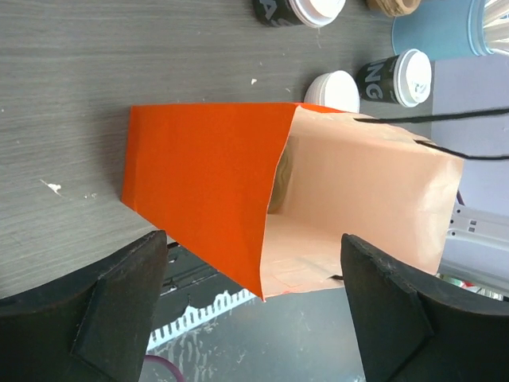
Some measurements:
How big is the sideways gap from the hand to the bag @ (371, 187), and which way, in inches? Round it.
right by 5in

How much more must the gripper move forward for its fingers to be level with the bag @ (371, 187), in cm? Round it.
15cm

